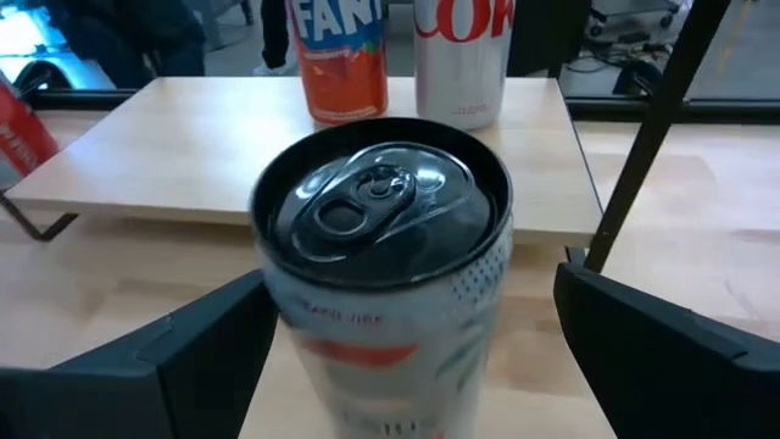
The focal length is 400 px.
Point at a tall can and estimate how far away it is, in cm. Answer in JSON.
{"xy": [461, 26], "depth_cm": 24.0}
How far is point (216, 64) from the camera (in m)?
2.94
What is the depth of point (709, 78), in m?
2.14
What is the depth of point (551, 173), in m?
0.26
